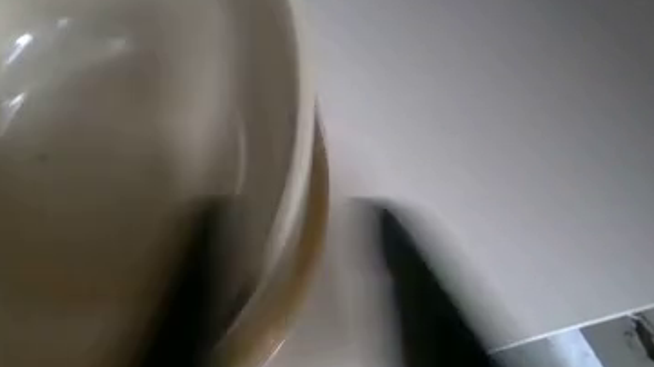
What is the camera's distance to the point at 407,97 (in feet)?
0.674

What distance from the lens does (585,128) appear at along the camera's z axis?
0.638 ft

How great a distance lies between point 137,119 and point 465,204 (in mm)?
104

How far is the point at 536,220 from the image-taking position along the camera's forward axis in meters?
0.191

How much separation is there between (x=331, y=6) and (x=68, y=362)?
14.7 cm

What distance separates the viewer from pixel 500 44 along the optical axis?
8.07 inches

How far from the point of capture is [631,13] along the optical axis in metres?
0.200

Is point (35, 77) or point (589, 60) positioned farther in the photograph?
point (589, 60)

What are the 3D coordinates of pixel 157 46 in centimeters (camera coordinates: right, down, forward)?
(-4.5, -3.6, 15.5)

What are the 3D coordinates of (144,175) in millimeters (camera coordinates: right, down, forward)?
(-49, -2, 156)

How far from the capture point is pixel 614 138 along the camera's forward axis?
0.632 ft

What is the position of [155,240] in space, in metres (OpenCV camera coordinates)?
(-0.046, 0.015, 0.155)

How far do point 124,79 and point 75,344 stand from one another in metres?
0.072

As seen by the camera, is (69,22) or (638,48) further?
(638,48)

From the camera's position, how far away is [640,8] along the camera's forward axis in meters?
0.200

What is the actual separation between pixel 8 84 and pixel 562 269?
0.550 feet

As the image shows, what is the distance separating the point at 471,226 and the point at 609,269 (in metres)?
0.040

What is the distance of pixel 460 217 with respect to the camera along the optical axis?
0.194m

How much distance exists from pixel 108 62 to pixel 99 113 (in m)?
0.014

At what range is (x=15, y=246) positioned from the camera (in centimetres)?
15.5

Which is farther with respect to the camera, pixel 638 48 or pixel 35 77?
pixel 638 48
